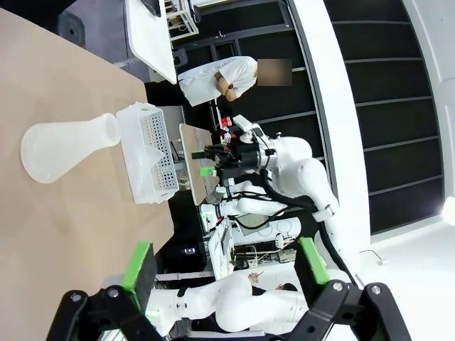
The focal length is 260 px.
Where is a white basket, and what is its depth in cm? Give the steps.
Position in the image: (147, 187)
Edges: (136, 103), (158, 202)
Size in pixels = sqrt((158 - 136)^2 + (202 - 103)^2) = 101 px
Physical size ≈ 28.4 cm
Depth = focal length * physical size / size in pixels = 260 * 28.4 / 101 = 73.1 cm
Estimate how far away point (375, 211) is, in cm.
422.7
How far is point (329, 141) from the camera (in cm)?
427.9
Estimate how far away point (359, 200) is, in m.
4.234
